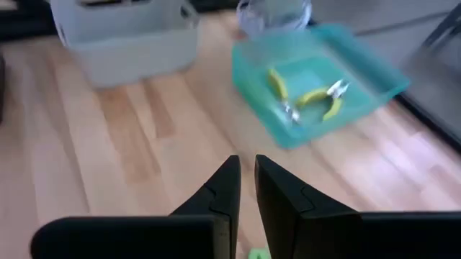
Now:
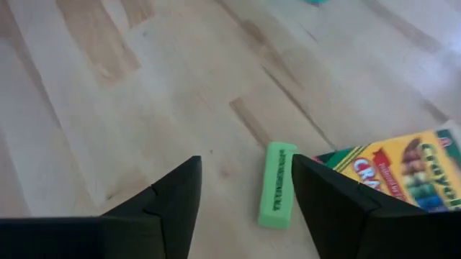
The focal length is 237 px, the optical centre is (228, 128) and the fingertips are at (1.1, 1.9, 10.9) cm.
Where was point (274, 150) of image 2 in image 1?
[254, 256]
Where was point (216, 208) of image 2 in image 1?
out of view
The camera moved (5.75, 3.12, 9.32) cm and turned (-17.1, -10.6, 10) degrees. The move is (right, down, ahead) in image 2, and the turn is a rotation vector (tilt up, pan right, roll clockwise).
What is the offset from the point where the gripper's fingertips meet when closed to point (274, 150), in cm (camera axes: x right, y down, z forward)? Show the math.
Same point in image 1: (254, 256)
Lens distortion: small
Without the rotation = (254, 256) rotated by (17.1, 10.6, -10) degrees = (310, 169)
Shift in x = 310 − 274 = 36 px
Pixels from centre = 310 − 228 = 82 px
Depth = (focal length × move right − pixels from centre × move ahead) ÷ shift = (237 × 5.75 − 82 × 9.32) ÷ 36 = (1362.75 − 764.24) ÷ 36 = 598.51 ÷ 36 = 16.6 cm
Right of the camera = (x − centre x) × depth ÷ focal length = (274 − 228) × 16.6 ÷ 237 = 3.2 cm
Down from the camera = (y − centre y) × depth ÷ focal length = (150 − 128) × 16.6 ÷ 237 = 1.5 cm
Offset = (right, down, depth) − fingertips = (3.2, 1.5, 16.6) − (1.1, 1.9, 10.9) = (2.1, -0.4, 5.7) cm
Between the fingers? no
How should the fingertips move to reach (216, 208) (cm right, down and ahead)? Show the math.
Same point in image 1: out of view, so can't triangulate
Depth by eye ≈ 17.1 cm
Right of the camera = (x − centre x) × depth ÷ focal length = (216 − 228) × 17.1 ÷ 237 = -0.9 cm
Down from the camera = (y − centre y) × depth ÷ focal length = (208 − 128) × 17.1 ÷ 237 = 5.8 cm
Offset = (right, down, depth) − fingertips = (-0.9, 5.8, 17.1) − (1.1, 1.9, 10.9) = (-2.0, 3.9, 6.2) cm
Between the fingers? no
